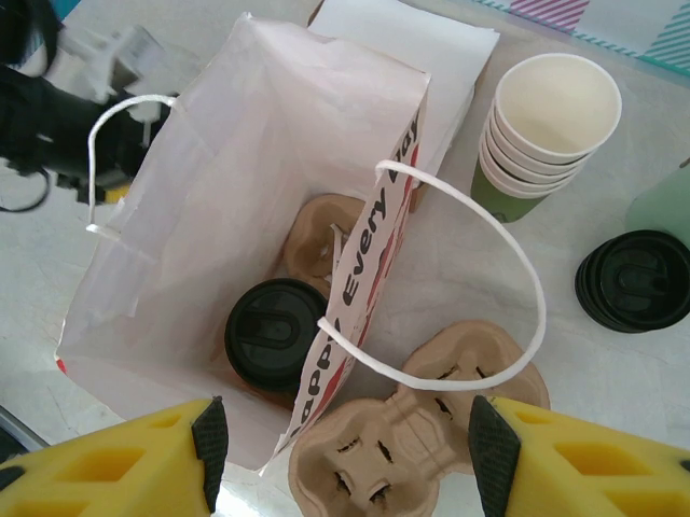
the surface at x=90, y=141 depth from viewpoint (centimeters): 27
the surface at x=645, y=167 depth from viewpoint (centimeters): 47
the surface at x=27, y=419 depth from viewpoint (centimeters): 45
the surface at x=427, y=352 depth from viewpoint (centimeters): 35
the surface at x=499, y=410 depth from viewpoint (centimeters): 8
